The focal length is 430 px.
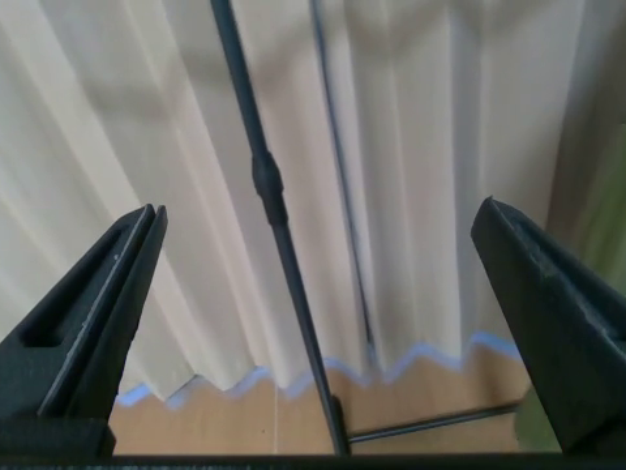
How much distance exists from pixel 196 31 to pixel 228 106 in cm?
11.5

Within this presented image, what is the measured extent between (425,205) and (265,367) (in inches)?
24.37

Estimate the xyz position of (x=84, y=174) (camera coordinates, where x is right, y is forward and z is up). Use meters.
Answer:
(-0.403, 0.717, 0.107)

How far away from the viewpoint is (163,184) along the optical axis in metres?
0.733

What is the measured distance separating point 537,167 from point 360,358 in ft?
1.860

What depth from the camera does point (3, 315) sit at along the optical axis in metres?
0.927

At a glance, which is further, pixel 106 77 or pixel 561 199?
pixel 561 199

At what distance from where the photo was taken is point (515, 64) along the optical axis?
25.72 inches

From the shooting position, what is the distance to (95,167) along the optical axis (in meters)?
0.703

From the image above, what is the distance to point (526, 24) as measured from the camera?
2.030 ft

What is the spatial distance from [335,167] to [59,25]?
1.487 ft

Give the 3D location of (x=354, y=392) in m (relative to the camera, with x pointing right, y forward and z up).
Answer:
(0.108, 1.153, -0.425)

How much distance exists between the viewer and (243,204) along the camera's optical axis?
0.767 m

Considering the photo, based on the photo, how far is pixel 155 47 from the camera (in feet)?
1.918

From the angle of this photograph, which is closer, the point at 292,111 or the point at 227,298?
the point at 292,111

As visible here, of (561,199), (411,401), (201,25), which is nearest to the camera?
(201,25)

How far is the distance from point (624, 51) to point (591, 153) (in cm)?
16.8

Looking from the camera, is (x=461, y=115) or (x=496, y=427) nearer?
(x=461, y=115)

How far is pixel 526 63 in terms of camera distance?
0.653 metres

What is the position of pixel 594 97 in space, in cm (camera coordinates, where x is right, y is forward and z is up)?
(44.7, 70.0, 22.0)

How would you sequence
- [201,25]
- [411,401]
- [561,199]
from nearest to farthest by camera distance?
[201,25], [561,199], [411,401]

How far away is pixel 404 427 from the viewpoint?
1057mm

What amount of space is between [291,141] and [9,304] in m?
0.744
